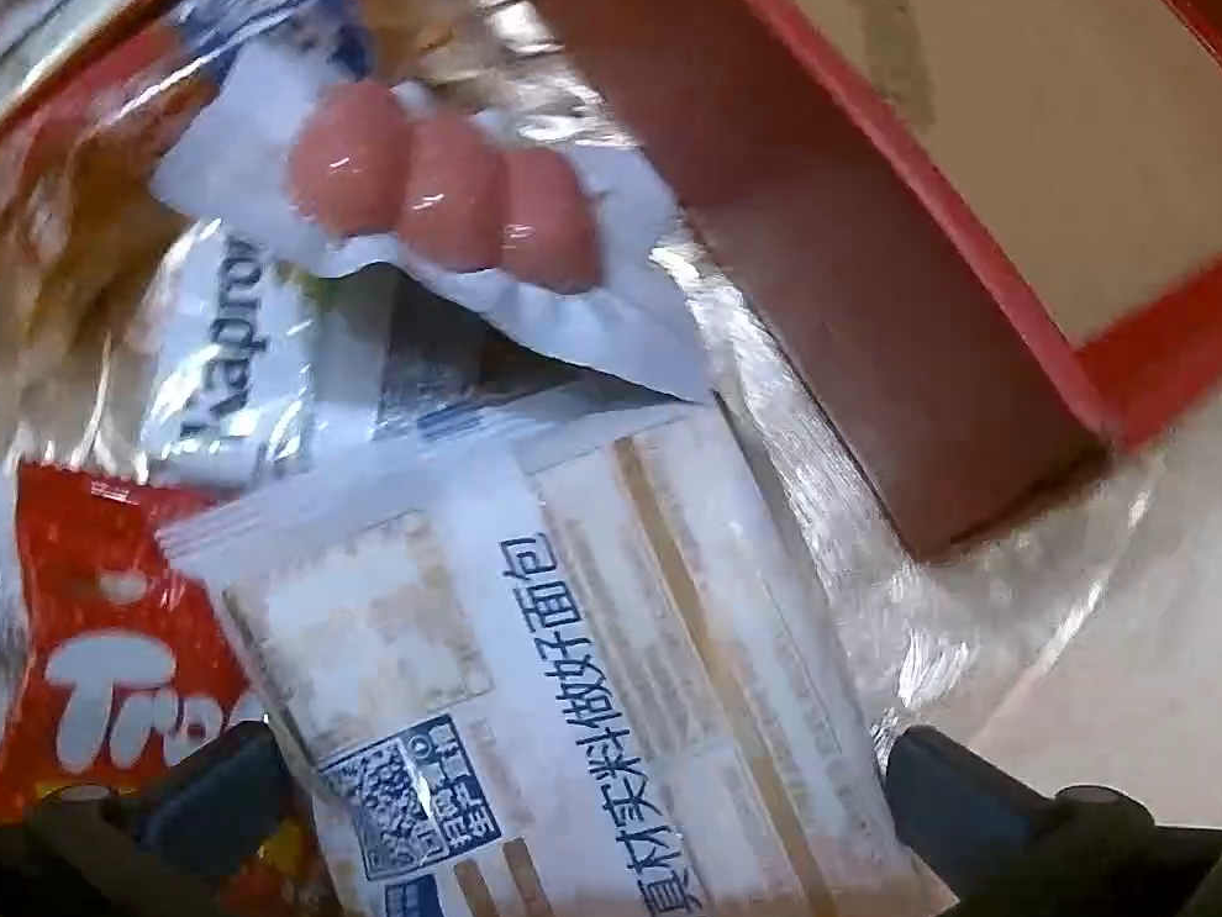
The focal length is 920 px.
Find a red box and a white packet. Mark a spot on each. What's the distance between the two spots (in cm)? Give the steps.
Red box: at (1030, 88), depth ~ 18.6 cm
White packet: at (543, 651), depth ~ 13.2 cm
Offset across the image ~ 16.7 cm
Depth offset = 18.6 - 13.2 = 5.4 cm
Distance = sqrt(offset across the image**2 + depth offset**2) = sqrt(16.7**2 + 5.4**2) = 17.6 cm
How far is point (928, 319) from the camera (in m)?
0.117
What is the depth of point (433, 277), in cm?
13.6
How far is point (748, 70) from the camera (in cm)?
12.2
